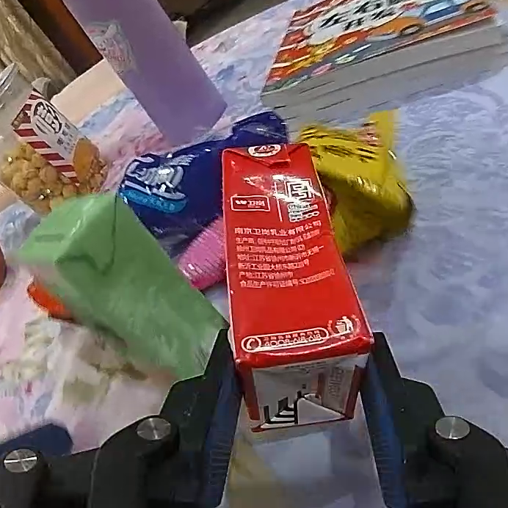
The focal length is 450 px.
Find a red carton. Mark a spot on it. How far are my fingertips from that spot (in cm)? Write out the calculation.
Where the fingertips would meet: pixel (301, 351), depth ≈ 12.9 cm
Red carton: pixel (302, 337), depth ≈ 10.1 cm
Ahead = object depth − fingertip depth = 10.1 − 12.9 = -2.8 cm
Right of the fingertips ≈ 0.0 cm
Down from the fingertips ≈ -1.1 cm
Distance = √(ahead² + right² + down²) = √((-2.8)² + 0.0² + (-1.1)²) = 3.0 cm
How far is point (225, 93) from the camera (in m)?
0.405
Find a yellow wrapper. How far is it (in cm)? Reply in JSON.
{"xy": [359, 164], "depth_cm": 17.0}
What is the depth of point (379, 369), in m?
0.100
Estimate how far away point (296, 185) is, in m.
0.135
